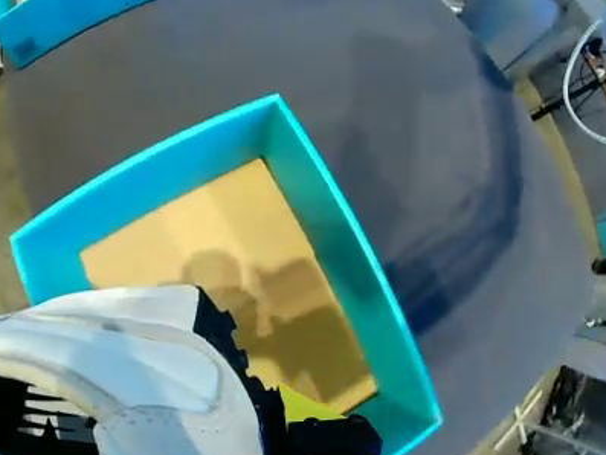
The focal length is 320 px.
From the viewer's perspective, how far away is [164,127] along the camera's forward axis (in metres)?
0.410

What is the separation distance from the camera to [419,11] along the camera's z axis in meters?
0.590

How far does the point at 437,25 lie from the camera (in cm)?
59.2

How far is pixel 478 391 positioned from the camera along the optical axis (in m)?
0.437

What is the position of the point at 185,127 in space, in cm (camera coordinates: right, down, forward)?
(-15.9, -14.4, 41.6)

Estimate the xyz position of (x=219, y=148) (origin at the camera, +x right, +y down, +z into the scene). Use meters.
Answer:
(-0.087, -0.085, 0.329)

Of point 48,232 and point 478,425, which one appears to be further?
point 478,425

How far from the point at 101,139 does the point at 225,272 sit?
266 mm

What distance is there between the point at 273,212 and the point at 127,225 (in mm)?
189

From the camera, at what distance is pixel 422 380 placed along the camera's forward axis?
27.3 centimetres

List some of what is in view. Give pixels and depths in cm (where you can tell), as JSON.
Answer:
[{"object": "open shoebox", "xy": [348, 249], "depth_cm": 31.0}, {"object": "white shoe", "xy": [148, 394]}]

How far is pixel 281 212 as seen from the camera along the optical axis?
0.414 meters

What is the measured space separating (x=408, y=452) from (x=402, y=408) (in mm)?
152

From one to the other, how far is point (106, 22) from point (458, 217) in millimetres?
707

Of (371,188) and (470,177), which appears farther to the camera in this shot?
(470,177)

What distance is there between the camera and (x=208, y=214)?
39.2 centimetres

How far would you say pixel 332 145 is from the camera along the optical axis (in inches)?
17.96
